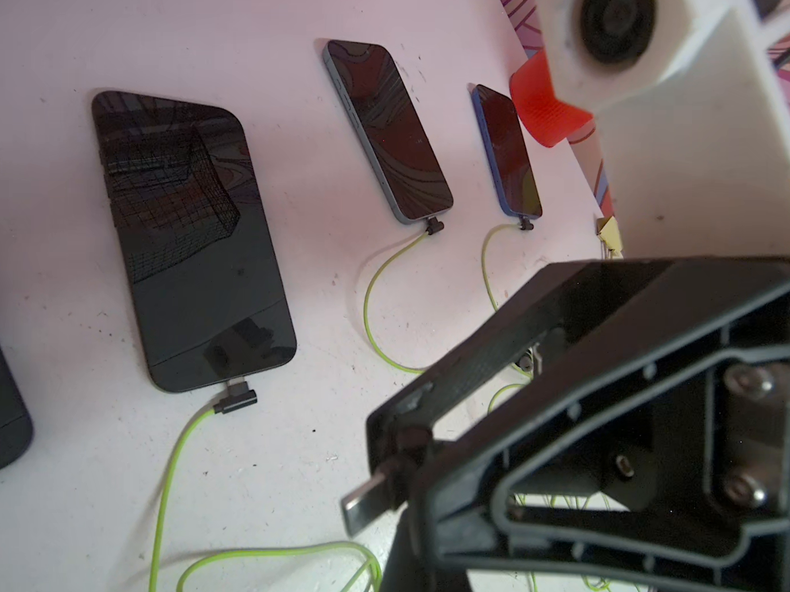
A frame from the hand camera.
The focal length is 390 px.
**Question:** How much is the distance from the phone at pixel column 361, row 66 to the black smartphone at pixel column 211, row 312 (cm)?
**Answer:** That's roughly 23.3 centimeters.

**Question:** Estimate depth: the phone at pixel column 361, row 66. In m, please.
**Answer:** About 0.318 meters.

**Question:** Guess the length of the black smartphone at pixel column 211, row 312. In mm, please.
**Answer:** About 149 millimeters, I think.

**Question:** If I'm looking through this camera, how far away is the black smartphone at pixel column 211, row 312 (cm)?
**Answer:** Approximately 19.9 centimeters.

